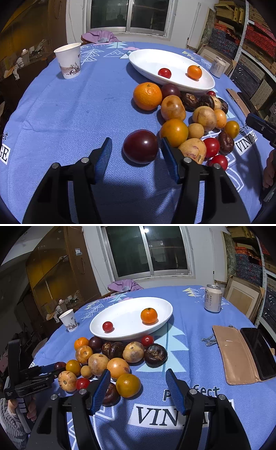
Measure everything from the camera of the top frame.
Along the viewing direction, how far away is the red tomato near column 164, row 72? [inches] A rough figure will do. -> about 8 inches
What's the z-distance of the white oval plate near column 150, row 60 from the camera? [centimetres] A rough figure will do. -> about 32 centimetres
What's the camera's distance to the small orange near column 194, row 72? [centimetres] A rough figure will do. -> about 25 centimetres
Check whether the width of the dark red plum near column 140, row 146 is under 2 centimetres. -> no
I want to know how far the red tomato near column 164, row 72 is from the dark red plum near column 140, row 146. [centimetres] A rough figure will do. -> about 18 centimetres
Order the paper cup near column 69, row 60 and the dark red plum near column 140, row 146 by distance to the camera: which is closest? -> the dark red plum
